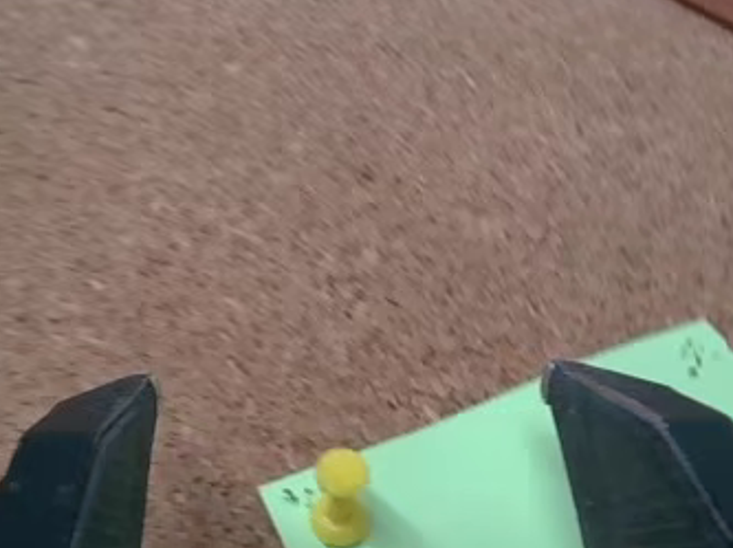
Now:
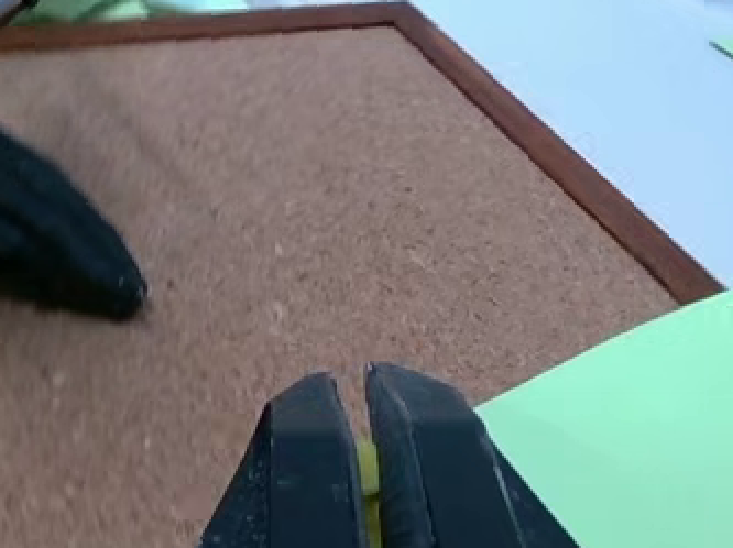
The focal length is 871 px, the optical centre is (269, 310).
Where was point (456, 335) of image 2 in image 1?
[292, 21]
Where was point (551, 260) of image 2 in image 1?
out of view
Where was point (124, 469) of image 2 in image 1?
out of view
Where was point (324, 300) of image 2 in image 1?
[131, 21]
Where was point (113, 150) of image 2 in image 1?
out of view
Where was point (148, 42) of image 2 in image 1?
out of view
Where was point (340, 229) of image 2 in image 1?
out of view
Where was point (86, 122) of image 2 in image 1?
out of view
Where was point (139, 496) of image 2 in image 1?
out of view
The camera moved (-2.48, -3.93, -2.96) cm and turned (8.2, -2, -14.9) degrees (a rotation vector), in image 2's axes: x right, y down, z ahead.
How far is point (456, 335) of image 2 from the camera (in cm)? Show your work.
In image 1: (292, 21)
Lens distortion: small
Without the rotation = (292, 21) rotated by (-8.2, 2, 14.9) degrees = (376, 171)
Disparity in y = 171 - 335 = -164 px
Pixels from centre = 171 - 310 = -139 px
Depth = (focal length · move down - pixels from centre · move ahead) / disparity = (871 · (-3.93) - (-139) · (-2.96)) / (-164) = (-3423.03 - 411.44) / (-164) = -3834.47 / (-164) = 23.4 cm
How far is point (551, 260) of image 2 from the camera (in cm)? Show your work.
In image 1: out of view, so can't triangulate
Estimated depth ≈ 26.2 cm
